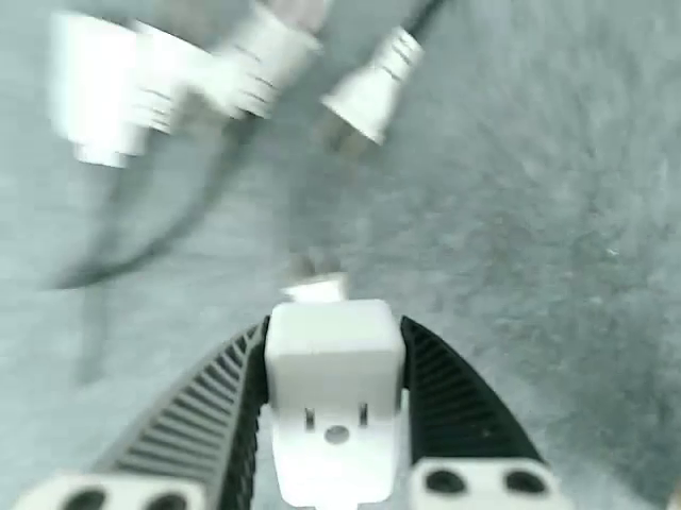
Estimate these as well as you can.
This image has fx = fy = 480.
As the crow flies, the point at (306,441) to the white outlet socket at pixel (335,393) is 16 mm.
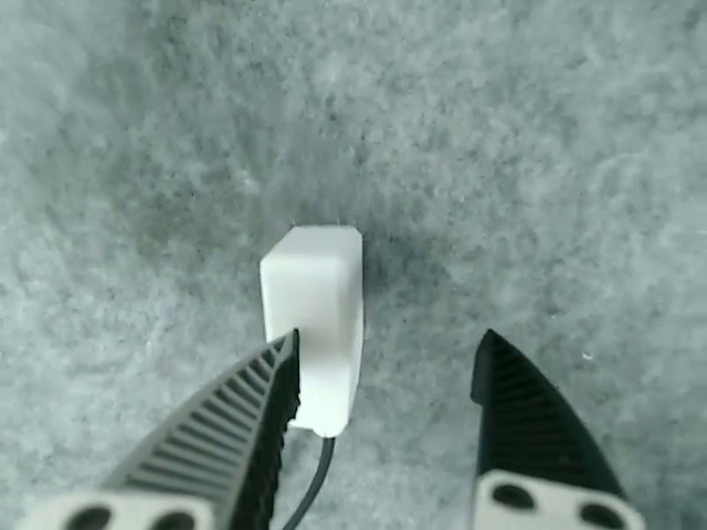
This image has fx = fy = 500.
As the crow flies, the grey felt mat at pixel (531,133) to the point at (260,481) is 97 mm.
